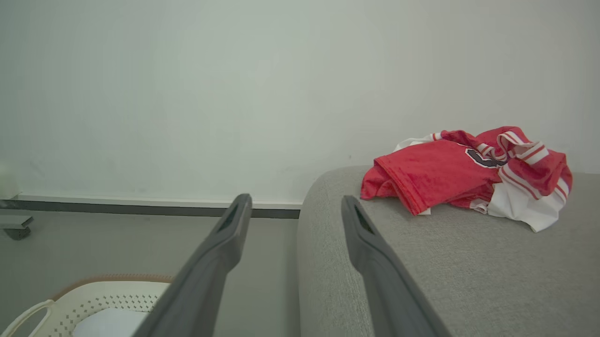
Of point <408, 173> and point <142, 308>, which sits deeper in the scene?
point <142, 308>

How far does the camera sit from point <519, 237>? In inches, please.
10.8 inches

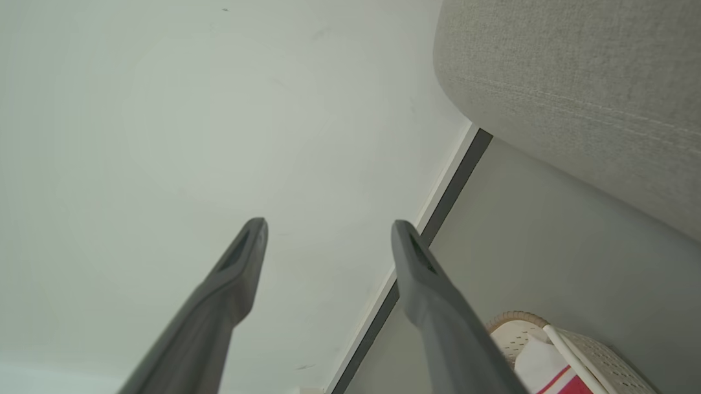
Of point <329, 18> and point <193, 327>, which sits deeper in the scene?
point <329, 18>

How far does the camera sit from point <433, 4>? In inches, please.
23.3 inches

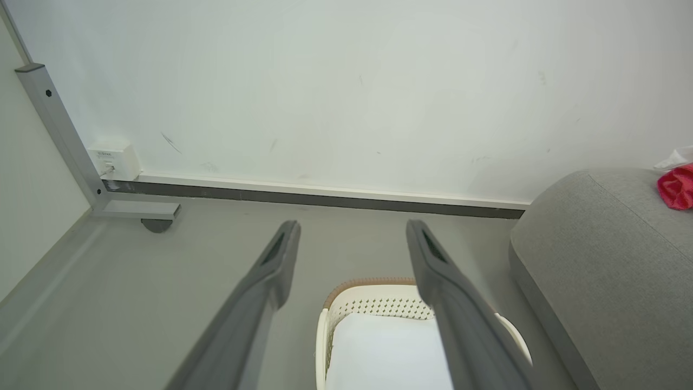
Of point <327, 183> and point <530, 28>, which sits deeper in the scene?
point <327, 183>

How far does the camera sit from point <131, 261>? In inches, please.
23.5 inches

